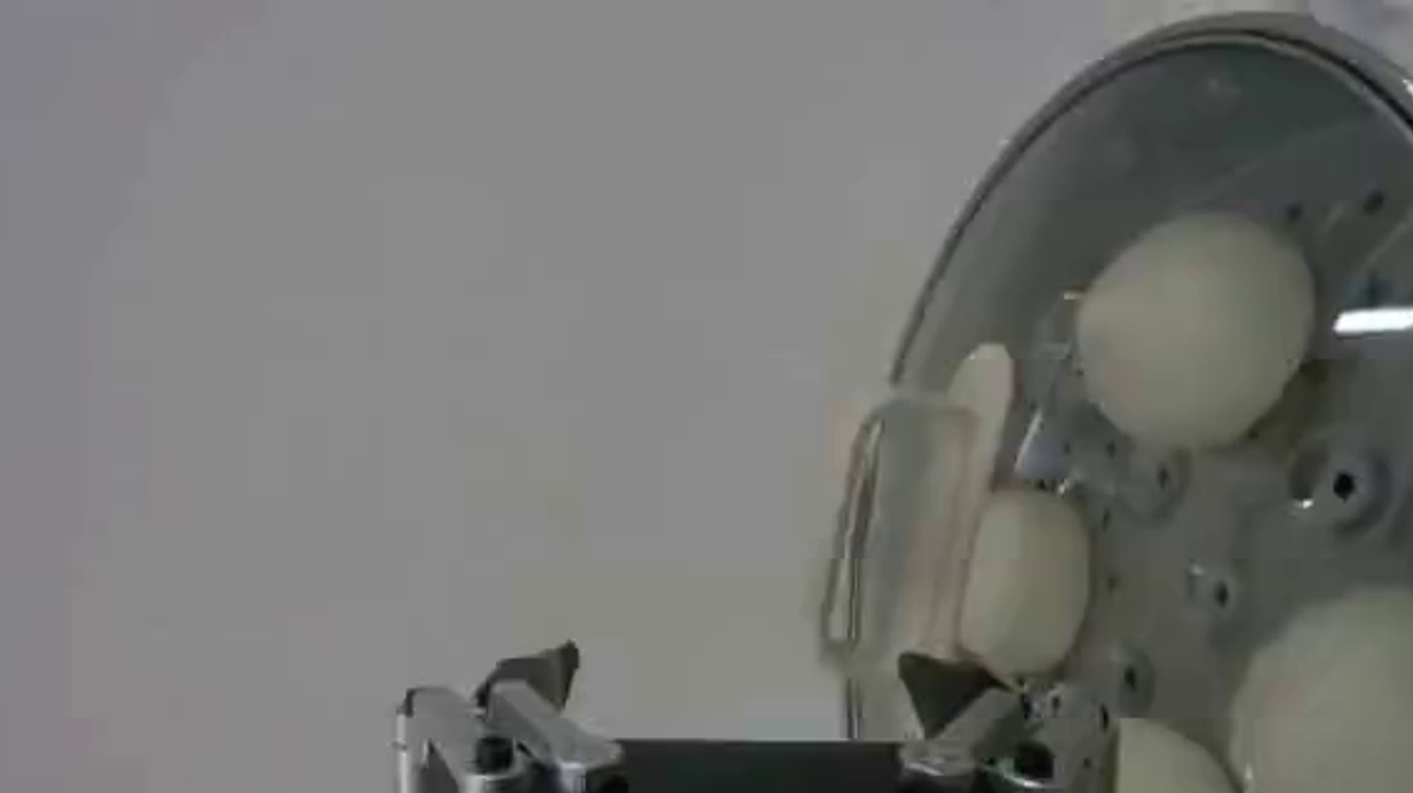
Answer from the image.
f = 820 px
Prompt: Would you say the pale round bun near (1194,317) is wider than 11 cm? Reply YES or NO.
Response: NO

